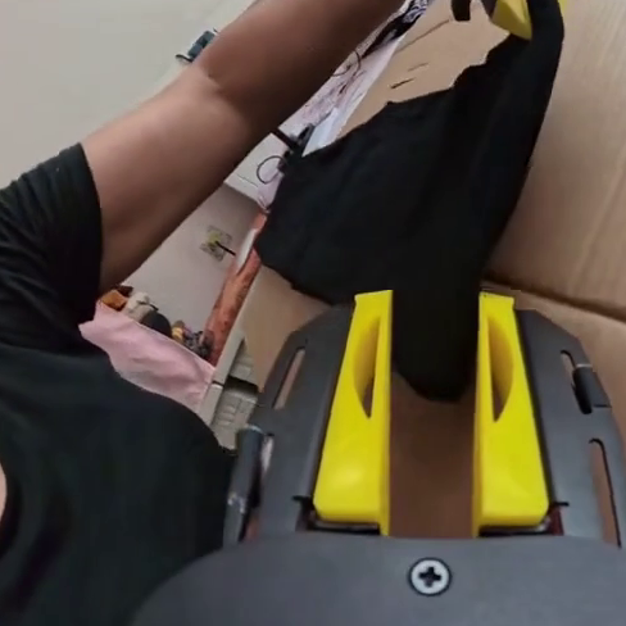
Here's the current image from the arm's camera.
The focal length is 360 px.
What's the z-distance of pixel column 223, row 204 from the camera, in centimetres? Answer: That's 353.9 cm.
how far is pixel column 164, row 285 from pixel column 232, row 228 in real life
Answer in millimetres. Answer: Estimated: 903 mm.
